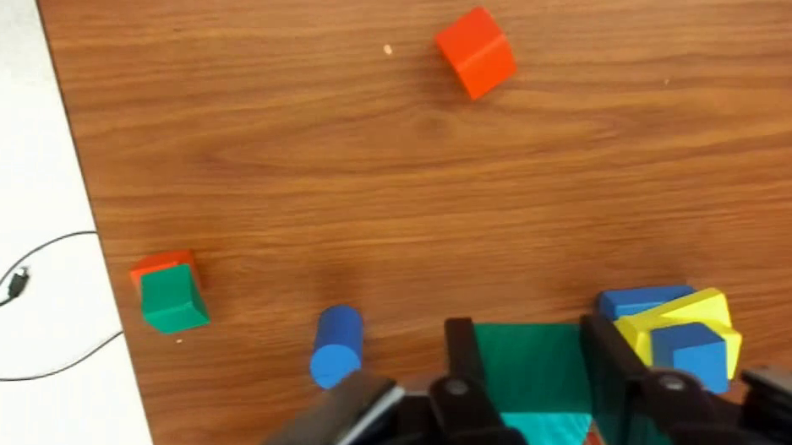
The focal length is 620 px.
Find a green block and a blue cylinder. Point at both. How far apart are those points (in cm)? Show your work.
Green block: at (172, 306), depth ≈ 34.2 cm
Blue cylinder: at (338, 339), depth ≈ 35.2 cm
Gap in the image plane ≈ 9.2 cm
Depth gap = 35.2 - 34.2 = 1.0 cm
Total distance = √(gap in the image plane² + depth gap²) = √(9.2² + 1.0²) = 9.3 cm
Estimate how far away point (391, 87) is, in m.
0.357
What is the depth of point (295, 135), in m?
0.362
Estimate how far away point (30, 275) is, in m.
1.080
